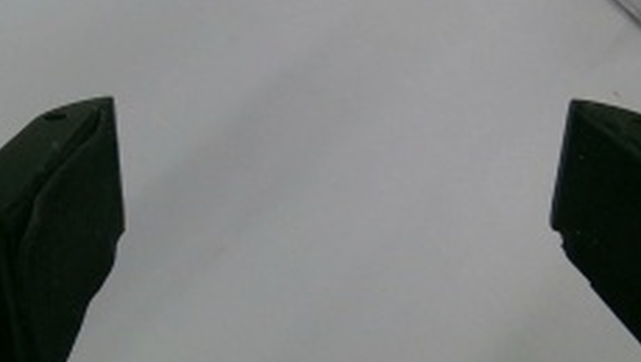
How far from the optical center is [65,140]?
0.084 m

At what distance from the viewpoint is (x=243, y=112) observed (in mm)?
249

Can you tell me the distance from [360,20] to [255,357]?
15.0 centimetres

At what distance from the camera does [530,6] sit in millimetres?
291

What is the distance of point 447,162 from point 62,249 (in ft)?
0.674

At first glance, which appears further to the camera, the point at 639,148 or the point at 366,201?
the point at 366,201

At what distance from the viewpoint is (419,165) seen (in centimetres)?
26.2

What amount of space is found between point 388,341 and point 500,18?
0.159m

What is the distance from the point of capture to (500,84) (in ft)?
0.914

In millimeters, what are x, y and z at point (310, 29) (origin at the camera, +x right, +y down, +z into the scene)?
(-4, -68, 264)

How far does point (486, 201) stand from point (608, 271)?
0.566 ft

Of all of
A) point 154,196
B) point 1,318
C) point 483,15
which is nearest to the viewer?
point 1,318

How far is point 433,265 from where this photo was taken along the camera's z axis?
0.834 feet

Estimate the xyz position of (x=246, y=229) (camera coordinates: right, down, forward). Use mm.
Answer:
(-29, 19, 240)

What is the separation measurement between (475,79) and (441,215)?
6.7cm

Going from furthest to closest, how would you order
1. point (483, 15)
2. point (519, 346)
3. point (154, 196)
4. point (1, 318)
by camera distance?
point (483, 15)
point (519, 346)
point (154, 196)
point (1, 318)

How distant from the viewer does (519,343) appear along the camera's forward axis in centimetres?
25.6

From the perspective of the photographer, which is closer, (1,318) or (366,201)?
(1,318)

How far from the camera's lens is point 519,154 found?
0.897 ft

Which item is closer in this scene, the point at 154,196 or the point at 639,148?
the point at 639,148

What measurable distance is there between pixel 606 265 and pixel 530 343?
0.576 feet

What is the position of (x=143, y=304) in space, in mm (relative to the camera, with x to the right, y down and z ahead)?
(-66, 46, 226)

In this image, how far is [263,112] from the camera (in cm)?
25.1
